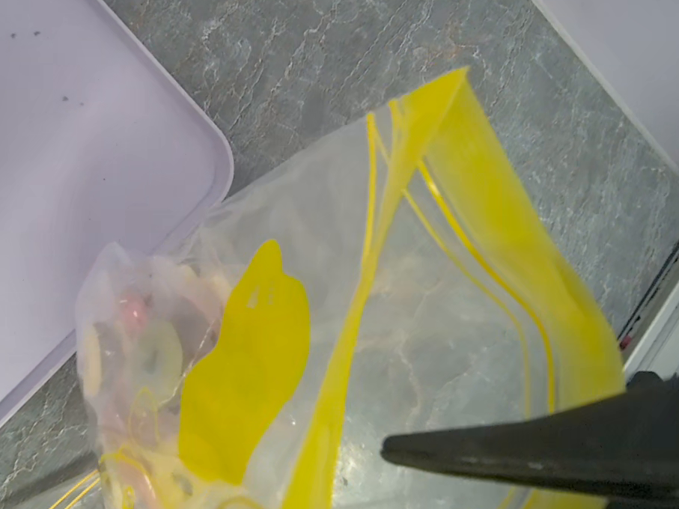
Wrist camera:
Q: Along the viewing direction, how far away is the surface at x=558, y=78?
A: 489 mm
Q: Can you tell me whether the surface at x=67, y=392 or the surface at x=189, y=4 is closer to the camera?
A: The surface at x=67, y=392
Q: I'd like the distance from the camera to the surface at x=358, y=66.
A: 404 mm
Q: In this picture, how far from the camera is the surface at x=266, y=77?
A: 368 mm
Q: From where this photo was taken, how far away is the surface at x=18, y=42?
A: 293 mm
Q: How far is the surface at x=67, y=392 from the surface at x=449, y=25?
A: 395 mm
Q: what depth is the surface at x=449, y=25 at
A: 450 mm
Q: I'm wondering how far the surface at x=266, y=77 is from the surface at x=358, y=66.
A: 76 mm
